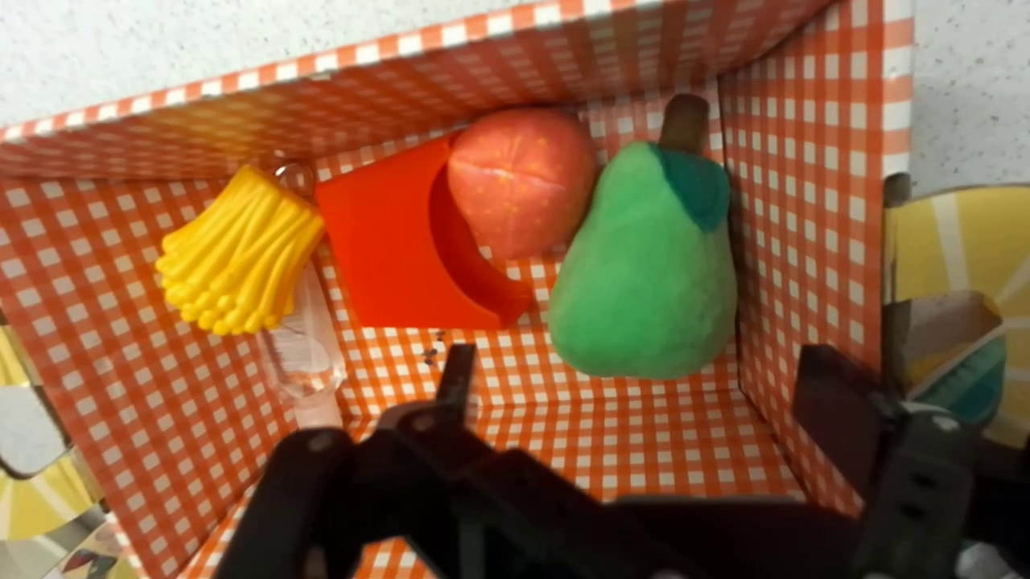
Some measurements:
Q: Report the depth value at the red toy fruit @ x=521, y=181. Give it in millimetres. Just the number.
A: 186
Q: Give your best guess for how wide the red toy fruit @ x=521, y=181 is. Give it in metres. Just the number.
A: 0.050
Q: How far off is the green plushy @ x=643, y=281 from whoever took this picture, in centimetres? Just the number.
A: 18.1
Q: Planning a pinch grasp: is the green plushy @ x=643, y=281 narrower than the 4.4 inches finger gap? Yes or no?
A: yes
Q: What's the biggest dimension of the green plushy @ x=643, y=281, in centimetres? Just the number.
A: 7.6
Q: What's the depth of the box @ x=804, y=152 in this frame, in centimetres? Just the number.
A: 15.9
